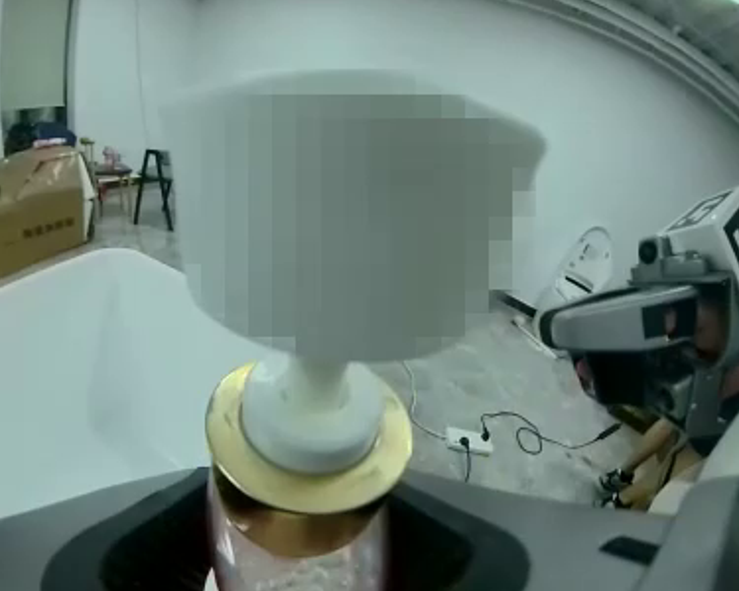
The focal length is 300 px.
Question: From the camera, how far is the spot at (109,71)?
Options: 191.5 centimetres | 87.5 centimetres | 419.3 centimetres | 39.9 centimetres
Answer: 191.5 centimetres

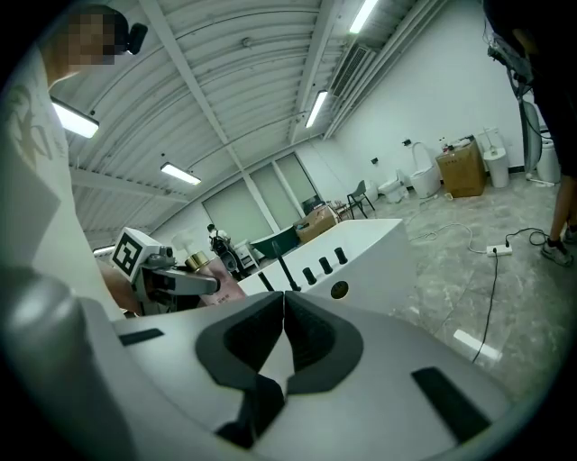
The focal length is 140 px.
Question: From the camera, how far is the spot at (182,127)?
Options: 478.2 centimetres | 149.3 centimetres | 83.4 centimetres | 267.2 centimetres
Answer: 149.3 centimetres

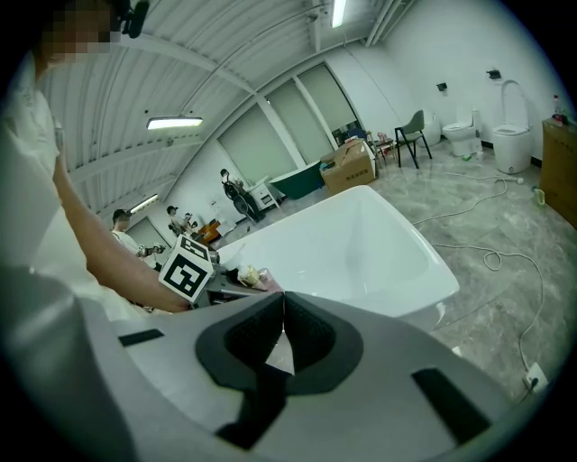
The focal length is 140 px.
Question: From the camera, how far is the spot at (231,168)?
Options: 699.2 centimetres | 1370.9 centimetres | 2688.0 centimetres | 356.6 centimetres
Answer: 356.6 centimetres

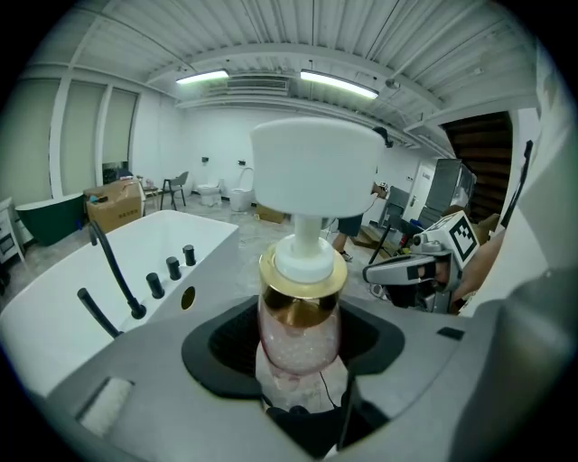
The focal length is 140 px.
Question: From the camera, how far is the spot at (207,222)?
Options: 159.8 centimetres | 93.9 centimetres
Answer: 93.9 centimetres

